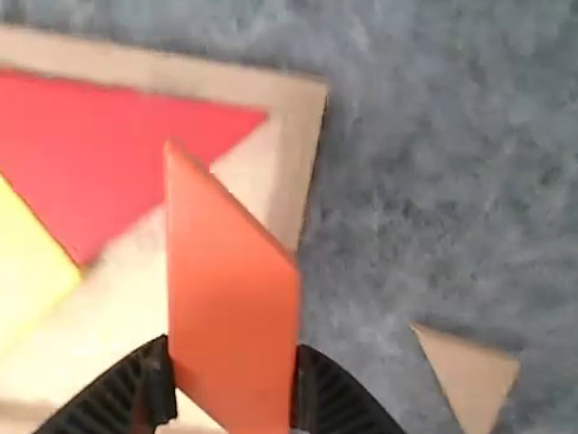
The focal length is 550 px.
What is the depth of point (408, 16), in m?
0.15
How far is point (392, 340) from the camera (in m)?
0.18
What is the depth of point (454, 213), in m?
0.17
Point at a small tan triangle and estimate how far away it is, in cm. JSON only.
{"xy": [468, 374], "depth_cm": 17.2}
